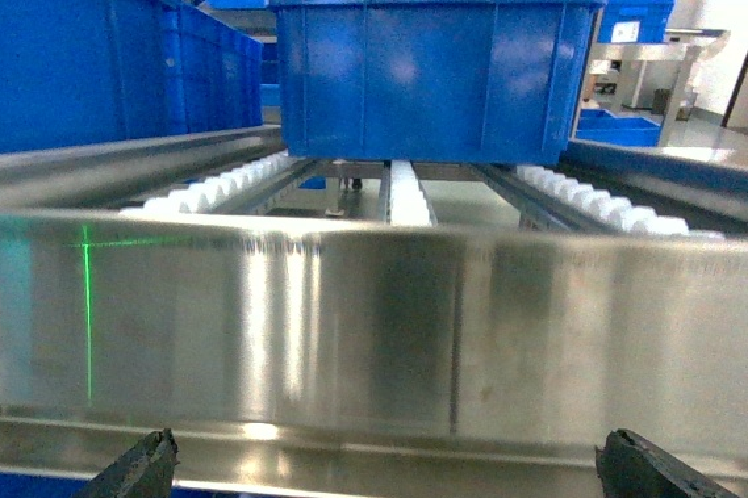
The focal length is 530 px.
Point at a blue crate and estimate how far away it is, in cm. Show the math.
Position in the image: (434, 78)
Opposite edges: (280, 82), (581, 82)
Size in the image = 581 - 280 = 301 px
Real size ≈ 33.9 cm
Distance = focal length * real size / size in the image = 530 * 33.9 / 301 = 59.7 cm
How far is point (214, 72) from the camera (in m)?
0.764
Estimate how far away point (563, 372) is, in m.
0.175
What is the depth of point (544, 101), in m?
0.580
